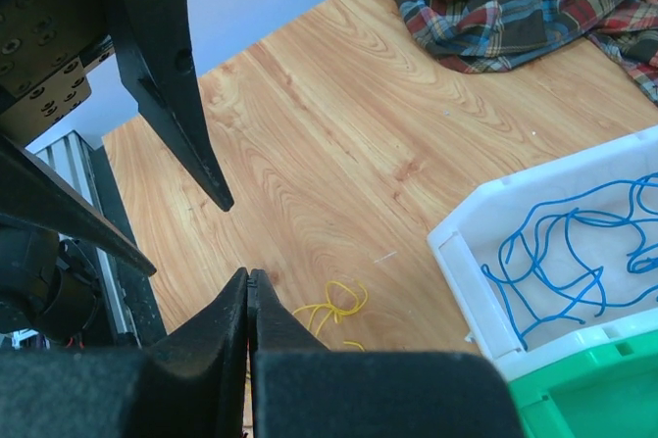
The side of the image the white bin located at <649, 152> must move toward to reach the plaid cloth located at <484, 30> is the left.
In terms of distance from the viewer, the white bin located at <649, 152> is, compared with the plaid cloth located at <484, 30>, closer.
The answer for where the plaid cloth located at <484, 30> is vertically in the image relative to the white bin located at <649, 152> is up.
